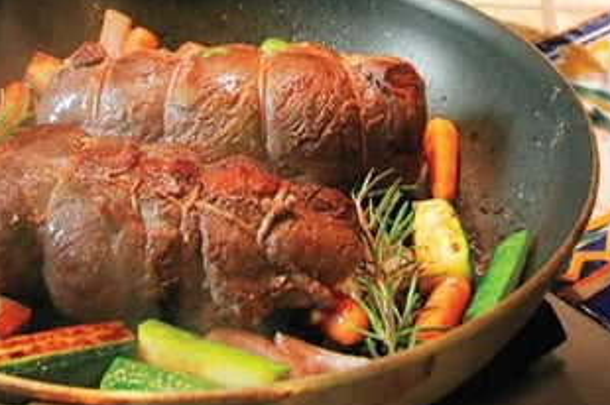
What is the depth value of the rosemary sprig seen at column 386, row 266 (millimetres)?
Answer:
Maybe 548 millimetres.
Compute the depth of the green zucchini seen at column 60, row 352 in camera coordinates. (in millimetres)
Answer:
I'd say 505 millimetres.
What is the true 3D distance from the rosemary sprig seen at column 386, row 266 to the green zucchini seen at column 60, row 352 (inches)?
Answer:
Roughly 4.9 inches.
